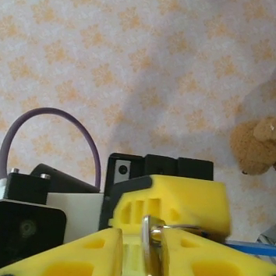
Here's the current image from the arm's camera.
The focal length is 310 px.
Could you estimate how far point (117,30) is from the camera, in centimeters?
=> 69.1
Could you estimate how far point (234,52) is from the camera, in centimeters?
=> 69.4
Could you estimate how far point (195,25) is from the camera, in centimeters?
=> 68.5
Could you estimate how far point (174,241) is from the camera, in centimeters?
=> 8.1
Could you estimate how far point (118,114) is from the camera, in centimeters?
=> 72.5
Could you estimate how far point (36,6) is from the camera, in centimeters?
=> 68.6
